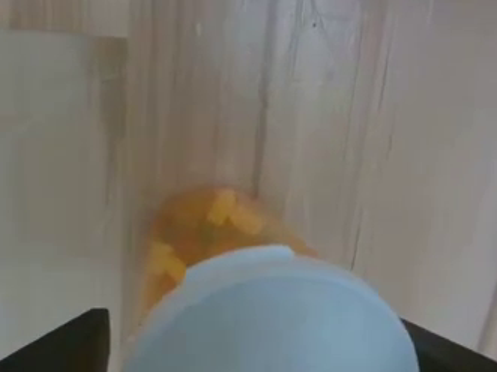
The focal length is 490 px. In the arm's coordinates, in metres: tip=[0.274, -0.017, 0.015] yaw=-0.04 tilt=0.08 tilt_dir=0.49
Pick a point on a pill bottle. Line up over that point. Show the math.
Pill bottle: pixel (265, 363)
Going straight down, the gripper lands at: (232, 325)
Offset right in the picture ≈ -0.002 m
Offset up in the picture ≈ 0.013 m, ignoring height (the point only appears below the landing spot because of the viewpoint)
Picture right, in the arm's axes = (cos(yaw), sin(yaw)) = (cos(-0.04), sin(-0.04)) = (0.999, -0.040)
Picture up, in the arm's axes = (-sin(yaw), cos(yaw)) = (0.040, 0.999)
Move = offset right × picture right + offset up × picture up = -0.002 × (0.999, -0.040) + 0.013 × (0.040, 0.999) = (-0.001, 0.013) m
Goal = tip + move = (0.274, -0.017) + (-0.001, 0.013) = (0.273, -0.004) m
Length of the move = √((-0.001)² + 0.013²) = 0.013 m
Lined up to begin with (within 0.02 m)? 0.013 < 0.02, so yes
